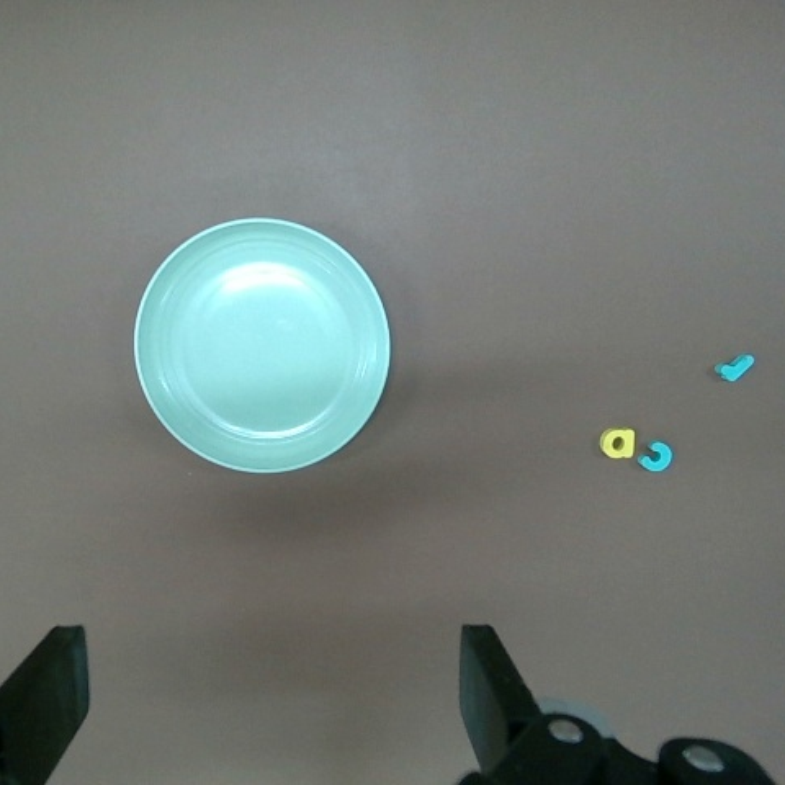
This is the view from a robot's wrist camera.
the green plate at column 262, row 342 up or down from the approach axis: up
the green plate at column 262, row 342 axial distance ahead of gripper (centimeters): 35.1
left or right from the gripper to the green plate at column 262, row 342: left
